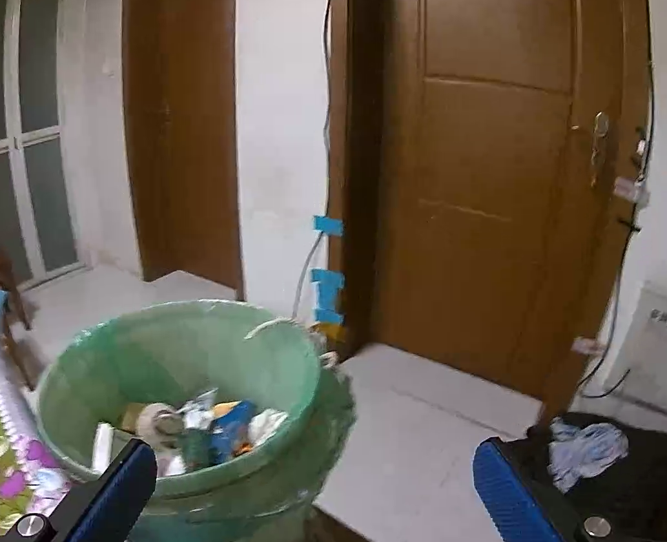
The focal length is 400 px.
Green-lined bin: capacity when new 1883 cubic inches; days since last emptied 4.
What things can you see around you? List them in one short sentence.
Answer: I can see a green-lined bin with rubbish in it, brown doors, a floral cover, a pale cloth on something dark, cables and blue tape.
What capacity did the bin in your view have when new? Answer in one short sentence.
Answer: The bin's capacity when new was 1883 cubic inches.
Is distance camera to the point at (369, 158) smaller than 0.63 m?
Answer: Nope.
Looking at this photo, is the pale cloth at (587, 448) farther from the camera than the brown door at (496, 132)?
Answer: Nope.
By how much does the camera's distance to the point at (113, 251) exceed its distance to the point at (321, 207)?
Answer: ~1.01 m.
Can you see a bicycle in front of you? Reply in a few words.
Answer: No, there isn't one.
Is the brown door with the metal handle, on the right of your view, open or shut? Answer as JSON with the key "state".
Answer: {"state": "shut"}
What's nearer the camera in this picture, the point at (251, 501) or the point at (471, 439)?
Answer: The point at (251, 501).
